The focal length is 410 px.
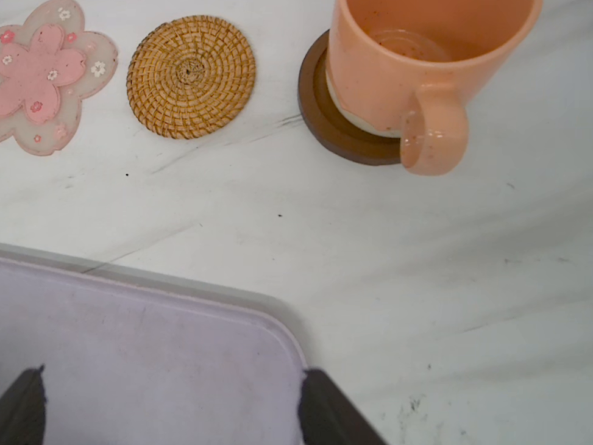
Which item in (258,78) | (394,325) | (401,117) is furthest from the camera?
(258,78)

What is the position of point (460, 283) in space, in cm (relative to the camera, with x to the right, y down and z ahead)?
(9.2, 3.1, 29.4)

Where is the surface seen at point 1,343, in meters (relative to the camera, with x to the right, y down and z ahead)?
(-0.211, 0.085, 0.262)

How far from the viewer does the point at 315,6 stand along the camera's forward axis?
0.336m

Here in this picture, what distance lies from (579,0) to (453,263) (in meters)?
0.200

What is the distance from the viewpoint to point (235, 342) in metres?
0.274

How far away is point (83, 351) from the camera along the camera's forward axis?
265 mm

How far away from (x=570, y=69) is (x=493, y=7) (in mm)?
108

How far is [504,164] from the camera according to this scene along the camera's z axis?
1.023ft

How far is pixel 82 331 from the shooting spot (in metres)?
0.268

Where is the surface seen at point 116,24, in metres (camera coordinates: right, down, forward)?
(-0.159, -0.167, 0.327)

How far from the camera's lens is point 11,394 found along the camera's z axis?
7.5 centimetres

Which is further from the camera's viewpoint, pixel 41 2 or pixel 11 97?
pixel 41 2

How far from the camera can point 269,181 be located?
0.990 feet

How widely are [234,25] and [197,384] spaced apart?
0.258 metres

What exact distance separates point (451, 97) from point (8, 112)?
0.332m

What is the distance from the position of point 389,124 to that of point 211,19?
0.555 feet

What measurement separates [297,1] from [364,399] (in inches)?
10.79

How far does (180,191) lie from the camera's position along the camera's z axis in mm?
296

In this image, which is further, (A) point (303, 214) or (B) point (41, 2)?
(B) point (41, 2)

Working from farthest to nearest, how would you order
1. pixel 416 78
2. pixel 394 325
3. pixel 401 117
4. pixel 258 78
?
pixel 258 78 → pixel 394 325 → pixel 401 117 → pixel 416 78

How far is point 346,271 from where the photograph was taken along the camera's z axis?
0.955ft

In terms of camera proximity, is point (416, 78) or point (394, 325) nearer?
point (416, 78)
